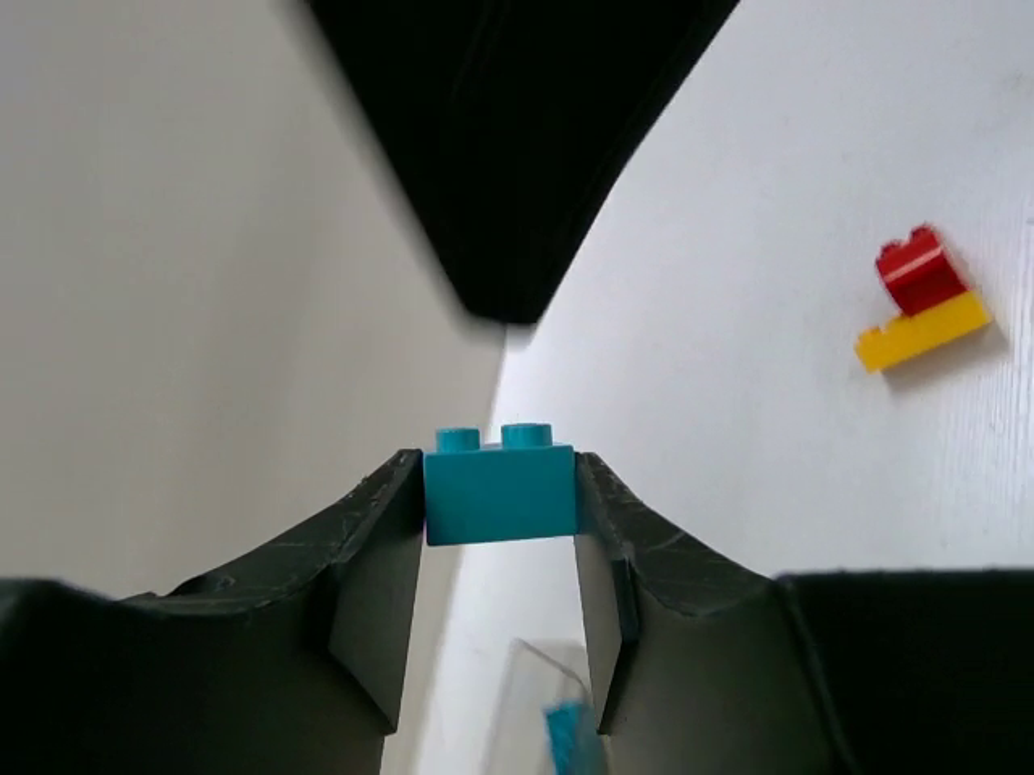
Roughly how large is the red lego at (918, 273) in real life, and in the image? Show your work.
True span ≈ 3.7 cm
Endpoints: (902, 243), (935, 304)
Span in pixels = sqrt((935 - 902)^2 + (304 - 243)^2) = 69 px
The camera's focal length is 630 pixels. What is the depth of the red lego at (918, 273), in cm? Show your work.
Distance from the camera = focal length * true span / span in pixels = 630 * 3.7 / 69 = 33.8 cm
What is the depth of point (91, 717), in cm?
3.9
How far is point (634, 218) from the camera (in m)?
0.587
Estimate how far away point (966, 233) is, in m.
0.364
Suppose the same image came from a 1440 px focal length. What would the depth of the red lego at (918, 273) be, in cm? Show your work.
Distance from the camera = focal length * true span / span in pixels = 1440 * 3.7 / 69 = 77.2 cm
